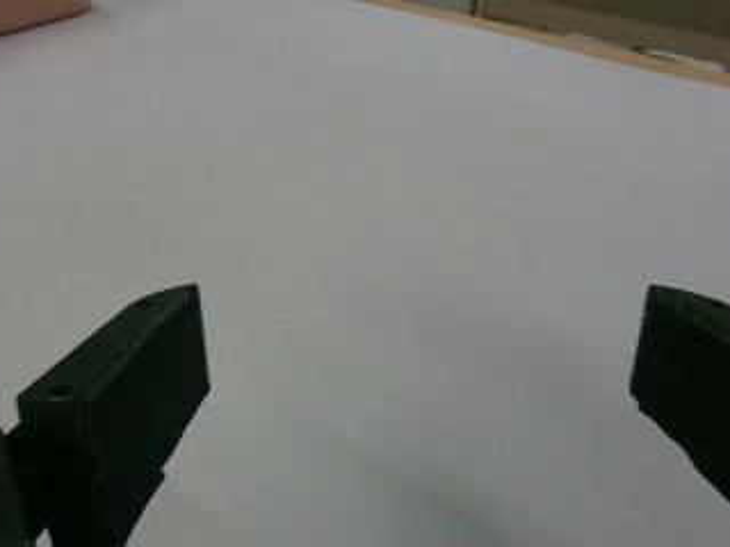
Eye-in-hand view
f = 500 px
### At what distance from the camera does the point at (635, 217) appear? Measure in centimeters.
22.6 cm

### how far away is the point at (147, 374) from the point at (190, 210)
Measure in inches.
6.5 in

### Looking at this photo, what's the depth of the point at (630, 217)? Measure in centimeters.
22.6 cm

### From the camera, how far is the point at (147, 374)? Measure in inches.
2.9 in

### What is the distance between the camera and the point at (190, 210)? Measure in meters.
0.224 m

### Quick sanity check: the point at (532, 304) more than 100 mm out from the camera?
Yes

